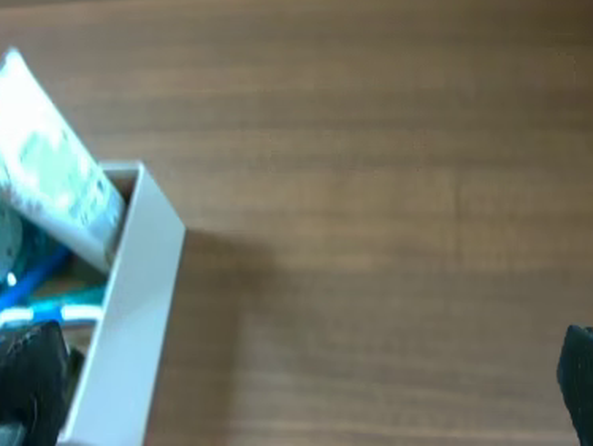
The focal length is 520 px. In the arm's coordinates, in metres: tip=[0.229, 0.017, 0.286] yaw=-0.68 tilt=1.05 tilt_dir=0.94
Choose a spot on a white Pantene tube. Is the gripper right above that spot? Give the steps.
White Pantene tube: at (11, 145)
Where the gripper would land: below the picture
Error right in the picture ≈ -0.193 m
Error up in the picture ≈ 0.149 m
Picture right, in the arm's axes = (cos(yaw), sin(yaw)) = (cos(-0.68), sin(-0.68)) = (0.778, -0.629)
Picture up, in the arm's axes = (-sin(yaw), cos(yaw)) = (0.629, 0.778)
Move = error right × picture right + error up × picture up = -0.193 × (0.778, -0.629) + 0.149 × (0.629, 0.778) = (-0.056, 0.237) m
Goal = tip + move = (0.229, 0.017) + (-0.056, 0.237) = (0.173, 0.254) m
Distance to move = √((-0.056)² + 0.237²) = 0.244 m
Lined up (within 0.02 m)? 0.244 ≥ 0.02, so no
